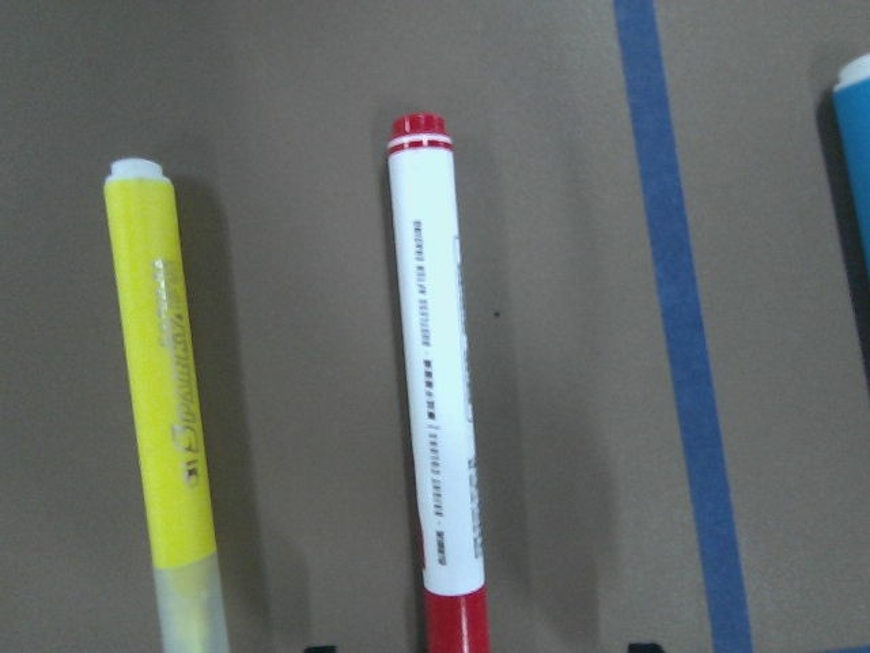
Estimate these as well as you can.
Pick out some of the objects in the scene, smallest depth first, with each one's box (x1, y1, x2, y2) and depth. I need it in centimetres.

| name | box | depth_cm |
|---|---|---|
| white and red marker | [387, 113, 489, 653] | 14.6 |
| yellow highlighter | [105, 159, 228, 653] | 14.9 |
| blue cylindrical object | [833, 53, 870, 273] | 14.9 |

